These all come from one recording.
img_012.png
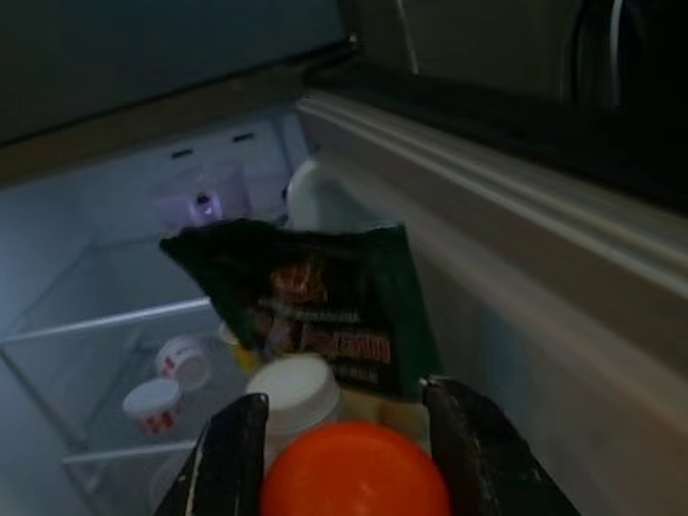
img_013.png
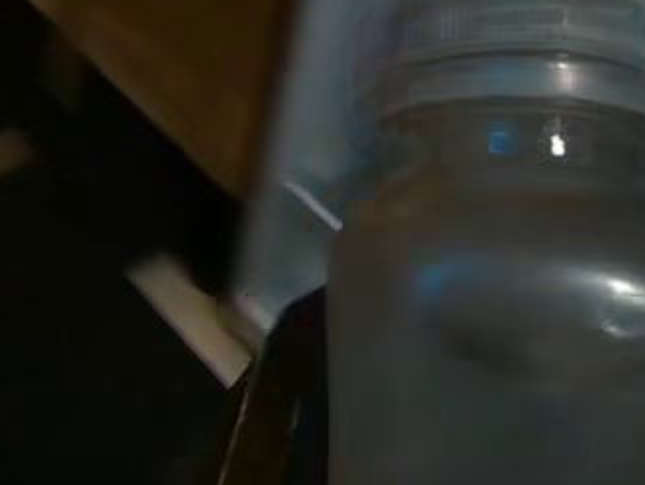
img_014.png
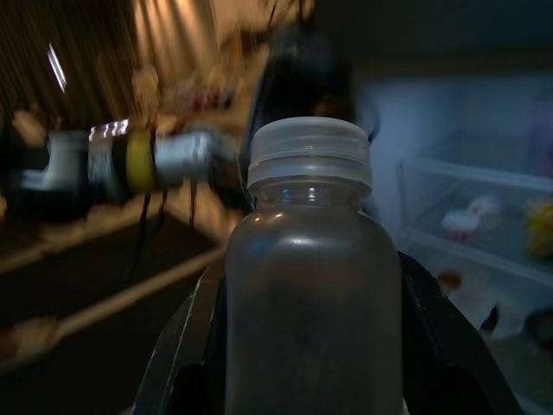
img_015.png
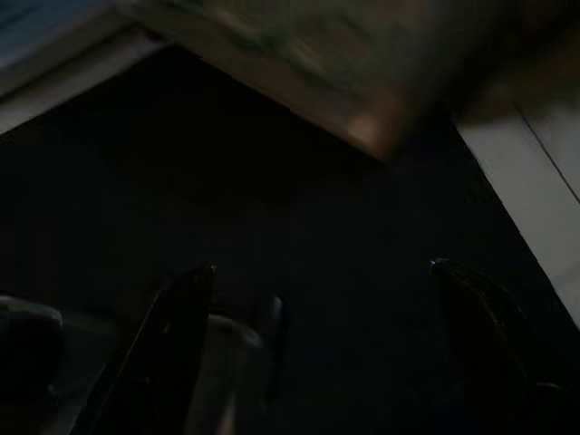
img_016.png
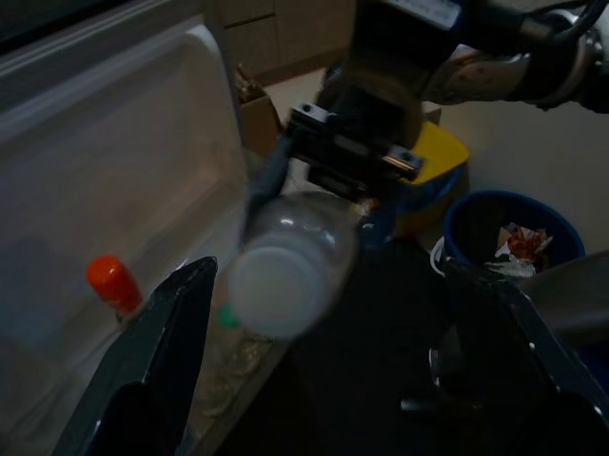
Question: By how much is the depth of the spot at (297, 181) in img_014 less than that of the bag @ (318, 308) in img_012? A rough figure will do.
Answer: 0.25m

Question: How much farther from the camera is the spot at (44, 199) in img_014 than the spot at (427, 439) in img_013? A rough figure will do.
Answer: 0.23m

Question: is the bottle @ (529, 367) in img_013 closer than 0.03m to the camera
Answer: No

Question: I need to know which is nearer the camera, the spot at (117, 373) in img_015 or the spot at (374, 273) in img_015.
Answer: The spot at (117, 373) in img_015

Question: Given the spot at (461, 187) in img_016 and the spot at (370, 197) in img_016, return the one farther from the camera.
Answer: The spot at (461, 187) in img_016

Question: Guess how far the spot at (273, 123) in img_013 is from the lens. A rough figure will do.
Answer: 0.76m

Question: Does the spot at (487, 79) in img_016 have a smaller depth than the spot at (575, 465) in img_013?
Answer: No

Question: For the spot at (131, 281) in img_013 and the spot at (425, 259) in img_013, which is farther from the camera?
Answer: The spot at (131, 281) in img_013

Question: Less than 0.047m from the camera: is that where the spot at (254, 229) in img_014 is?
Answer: No

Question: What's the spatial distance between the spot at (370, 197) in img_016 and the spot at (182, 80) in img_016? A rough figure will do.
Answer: 0.27m

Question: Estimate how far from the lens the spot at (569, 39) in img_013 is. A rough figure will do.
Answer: 0.08m

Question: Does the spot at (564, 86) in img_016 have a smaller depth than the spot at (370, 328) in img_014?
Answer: No

